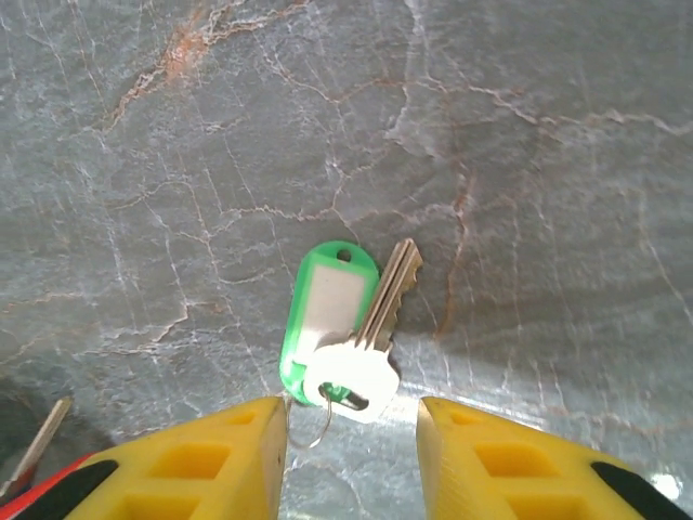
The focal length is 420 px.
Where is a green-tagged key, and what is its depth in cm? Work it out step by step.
Location: (338, 276)
Edge pixels: (291, 306), (348, 333)
Span in the image = √((348 − 291)² + (333 − 306)²) = 63 px
Actual span ≈ 1.7 cm
Depth = focal length × actual span ÷ span in the image = 420 × 1.7 ÷ 63 = 11.3 cm
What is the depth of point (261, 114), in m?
0.112
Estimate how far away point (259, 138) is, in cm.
11.4
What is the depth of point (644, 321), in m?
0.096
